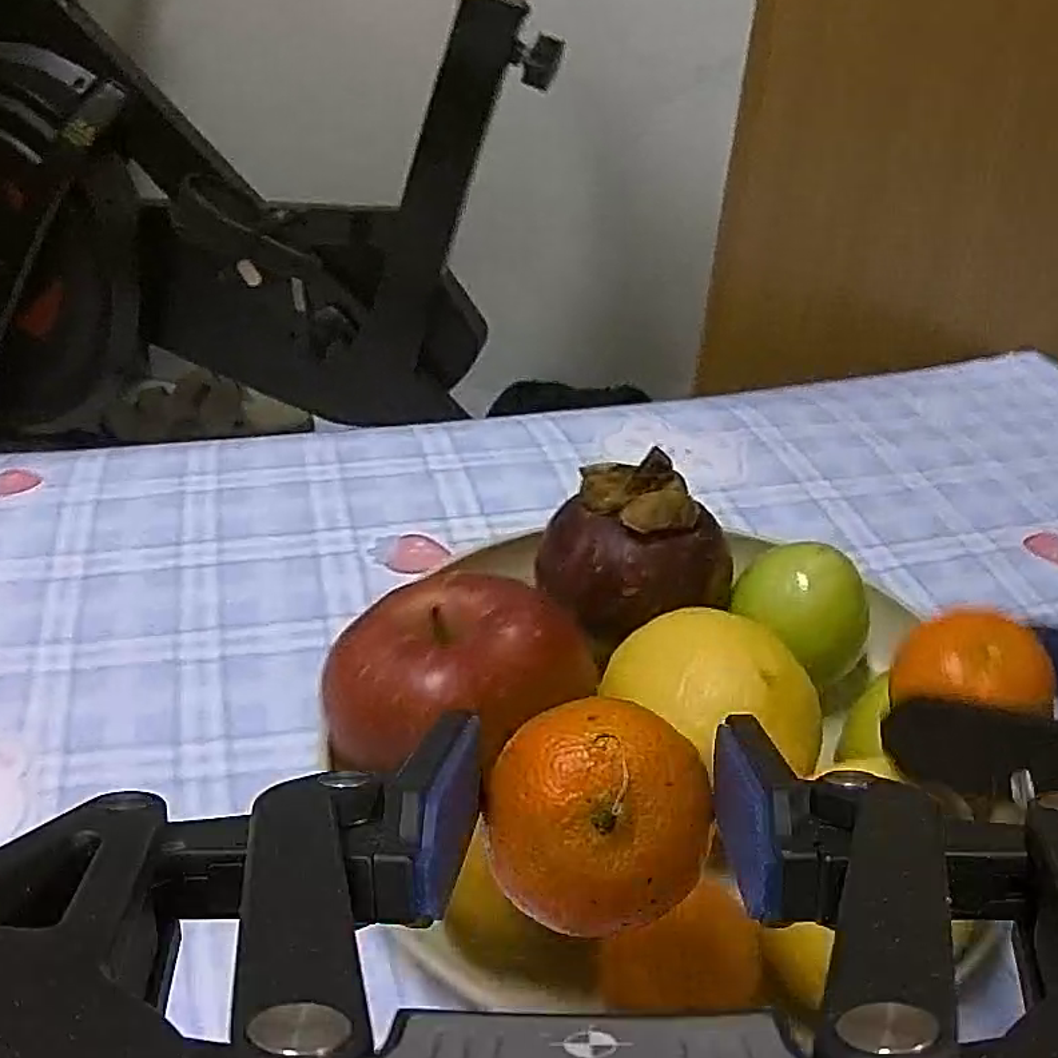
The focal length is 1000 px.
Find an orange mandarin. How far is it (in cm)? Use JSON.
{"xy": [596, 818], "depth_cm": 13.8}
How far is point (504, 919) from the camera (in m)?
0.205
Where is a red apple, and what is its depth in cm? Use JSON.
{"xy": [449, 667], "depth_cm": 23.2}
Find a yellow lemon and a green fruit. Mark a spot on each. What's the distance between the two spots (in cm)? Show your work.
Yellow lemon: pixel (712, 676), depth: about 23.7 cm
Green fruit: pixel (800, 588), depth: about 28.8 cm
Gap across the image: about 3.6 cm
Depth gap = 28.8 - 23.7 = 5.1 cm
Straight-line distance = sqrt(gap across the image^2 + depth gap^2) = sqrt(3.6^2 + 5.1^2) = 6.2 cm
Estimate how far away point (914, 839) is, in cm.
8.9
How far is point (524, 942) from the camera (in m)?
0.205
